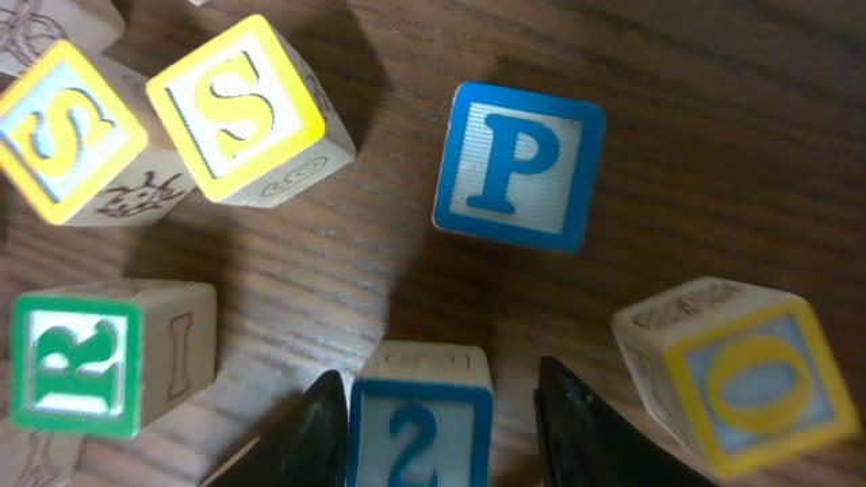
<question>In this photo, which way should my eyes move to go from the block seen at [723, 342] to the cube seen at [422, 390], left or right?</question>
<answer>left</answer>
<question>Starting at the cube seen at [422, 390] in the picture, which direction, left or right, leads horizontally to the block seen at [723, 342]?</question>
<answer>right</answer>
